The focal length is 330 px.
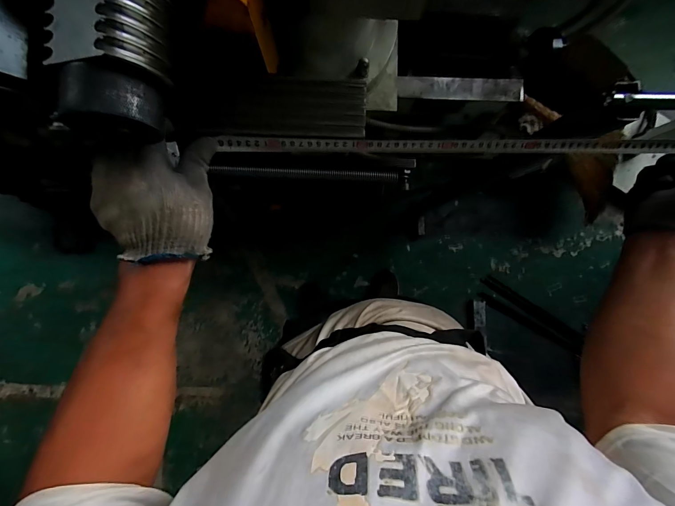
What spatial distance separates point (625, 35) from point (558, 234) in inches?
40.51

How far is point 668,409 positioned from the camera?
324 millimetres

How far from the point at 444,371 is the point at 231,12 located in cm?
37.9

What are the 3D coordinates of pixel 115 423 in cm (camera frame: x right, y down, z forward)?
(-19.8, 15.2, 29.5)

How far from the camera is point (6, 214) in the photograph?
4.426ft

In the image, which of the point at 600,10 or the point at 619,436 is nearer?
the point at 619,436

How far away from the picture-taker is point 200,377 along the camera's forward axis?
1428 mm

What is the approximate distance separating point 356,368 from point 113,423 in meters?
0.22

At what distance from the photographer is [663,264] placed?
1.278 feet

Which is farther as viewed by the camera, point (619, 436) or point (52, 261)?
point (52, 261)

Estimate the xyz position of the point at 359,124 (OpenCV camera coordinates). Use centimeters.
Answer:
(2.4, -14.4, 37.1)

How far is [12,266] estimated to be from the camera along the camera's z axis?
1378 millimetres

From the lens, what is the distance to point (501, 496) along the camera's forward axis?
169 mm

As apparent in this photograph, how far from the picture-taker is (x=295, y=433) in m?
0.22

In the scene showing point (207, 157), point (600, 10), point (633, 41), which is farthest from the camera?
point (633, 41)

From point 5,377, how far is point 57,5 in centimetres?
177.3

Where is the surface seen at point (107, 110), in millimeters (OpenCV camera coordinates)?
(-167, -103, 240)

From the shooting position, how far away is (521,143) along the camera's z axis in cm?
39.1

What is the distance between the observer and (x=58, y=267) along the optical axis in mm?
1370

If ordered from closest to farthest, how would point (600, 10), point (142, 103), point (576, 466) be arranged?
point (576, 466)
point (142, 103)
point (600, 10)

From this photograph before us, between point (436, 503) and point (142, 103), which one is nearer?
point (436, 503)

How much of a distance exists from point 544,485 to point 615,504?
0.04m

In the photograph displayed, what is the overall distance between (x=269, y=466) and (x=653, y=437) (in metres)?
0.34
